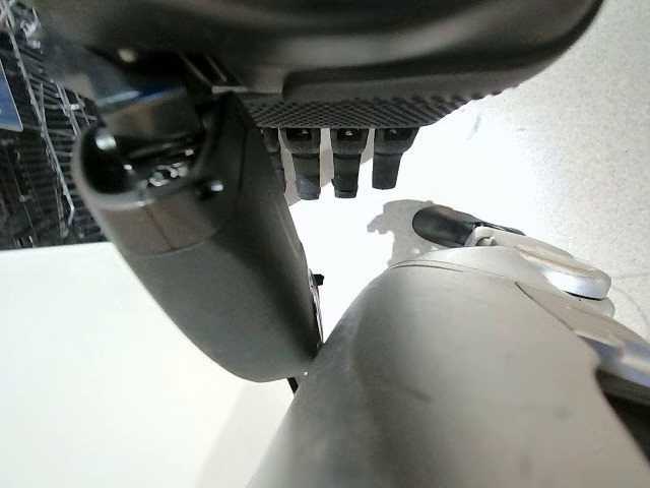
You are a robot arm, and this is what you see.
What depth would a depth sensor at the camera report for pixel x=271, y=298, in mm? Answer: 67
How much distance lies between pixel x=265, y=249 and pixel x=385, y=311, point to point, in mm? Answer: 43
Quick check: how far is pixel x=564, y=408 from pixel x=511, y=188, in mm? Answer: 679
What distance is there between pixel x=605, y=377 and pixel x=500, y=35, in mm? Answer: 77
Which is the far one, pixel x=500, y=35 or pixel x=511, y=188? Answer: pixel x=511, y=188
